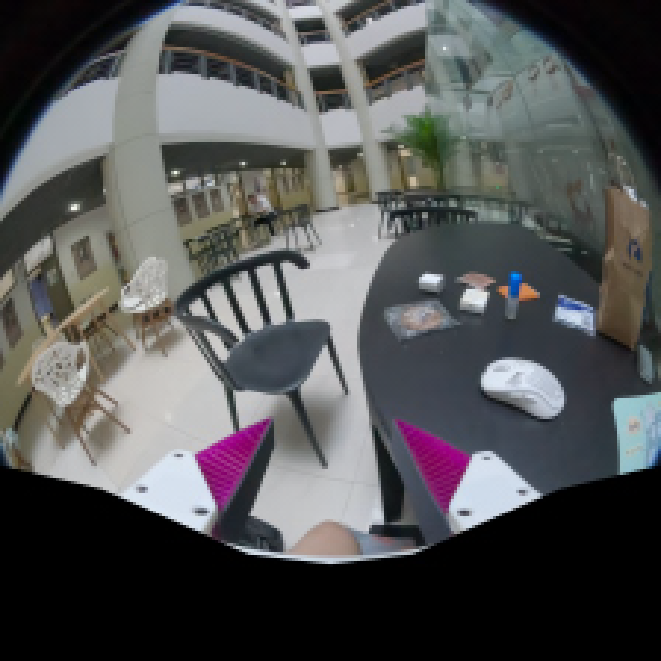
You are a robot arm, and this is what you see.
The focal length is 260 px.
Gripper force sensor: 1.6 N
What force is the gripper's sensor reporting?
The gripper's force sensor is reporting 1.6 N.
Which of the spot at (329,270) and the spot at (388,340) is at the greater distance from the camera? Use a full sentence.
Of the spot at (329,270) and the spot at (388,340), the camera is farther from the spot at (329,270).
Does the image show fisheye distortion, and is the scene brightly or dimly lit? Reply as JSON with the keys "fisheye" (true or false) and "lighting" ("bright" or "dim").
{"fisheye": true, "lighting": "bright"}
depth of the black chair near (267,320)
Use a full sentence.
The black chair near (267,320) sits 117 centimeters from the camera.
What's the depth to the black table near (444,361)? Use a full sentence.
The black table near (444,361) sits 34 centimeters from the camera.
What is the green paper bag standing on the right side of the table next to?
The paper bag is brown, not green; it's next to the glass wall.
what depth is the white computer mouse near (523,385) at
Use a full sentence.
The distance between the lens and the white computer mouse near (523,385) is 23 centimeters.
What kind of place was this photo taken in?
It was taken in a large indoor atrium with balconies on the upper floors.
